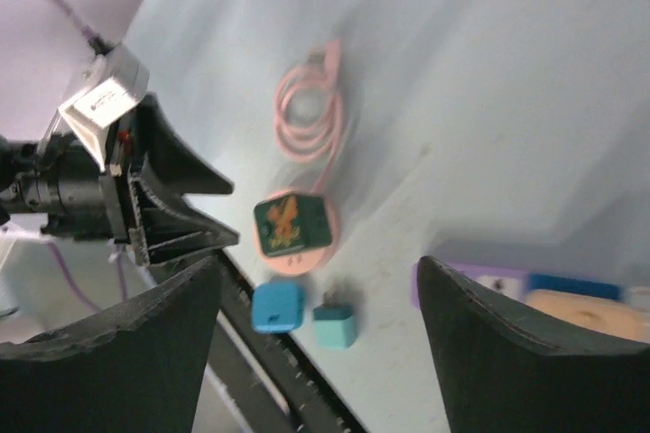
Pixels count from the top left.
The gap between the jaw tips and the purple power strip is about 10.1 inches.
